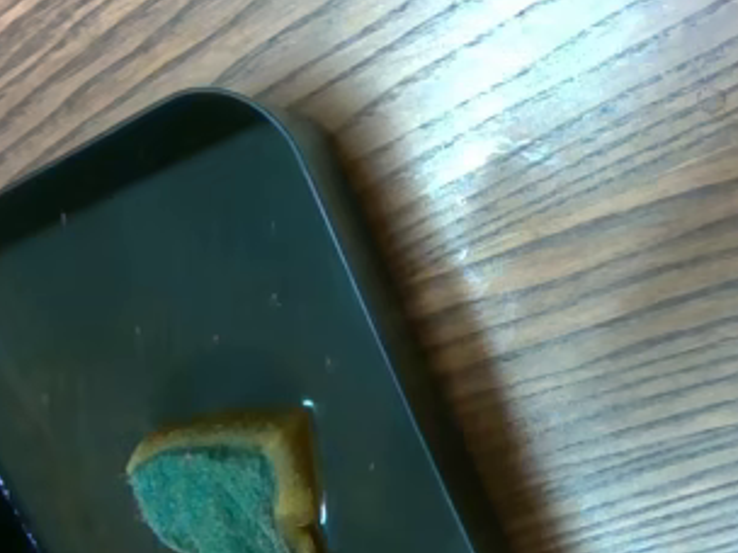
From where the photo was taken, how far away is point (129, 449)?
10.63 inches

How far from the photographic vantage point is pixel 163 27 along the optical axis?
0.234 metres

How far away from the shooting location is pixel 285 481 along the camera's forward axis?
0.794ft

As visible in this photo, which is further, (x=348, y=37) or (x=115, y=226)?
(x=115, y=226)

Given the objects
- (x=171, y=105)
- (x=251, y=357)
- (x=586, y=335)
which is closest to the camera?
(x=171, y=105)

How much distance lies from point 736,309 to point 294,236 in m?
0.123

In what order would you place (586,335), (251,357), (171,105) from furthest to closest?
1. (251,357)
2. (586,335)
3. (171,105)

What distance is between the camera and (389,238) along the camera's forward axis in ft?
0.744

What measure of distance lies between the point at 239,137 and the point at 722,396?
0.152 m

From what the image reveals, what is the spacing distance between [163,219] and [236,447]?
0.073m

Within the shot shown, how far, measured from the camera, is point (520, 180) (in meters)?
0.211

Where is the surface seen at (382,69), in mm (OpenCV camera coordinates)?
(4, -56, 216)

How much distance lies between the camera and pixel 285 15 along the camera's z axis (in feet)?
0.726

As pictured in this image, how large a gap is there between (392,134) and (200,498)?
0.422ft

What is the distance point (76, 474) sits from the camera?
280 millimetres

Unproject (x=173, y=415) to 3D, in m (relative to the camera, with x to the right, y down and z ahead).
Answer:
(-0.064, 0.046, 0.261)

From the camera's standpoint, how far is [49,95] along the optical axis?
9.89 inches

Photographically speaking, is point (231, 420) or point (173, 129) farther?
point (231, 420)

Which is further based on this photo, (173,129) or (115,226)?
(115,226)

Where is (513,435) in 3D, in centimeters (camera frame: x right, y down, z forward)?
(4.3, 4.7, 22.9)

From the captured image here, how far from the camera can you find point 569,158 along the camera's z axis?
20.6 centimetres

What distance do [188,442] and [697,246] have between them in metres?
0.164

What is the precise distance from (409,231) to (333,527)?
0.101m
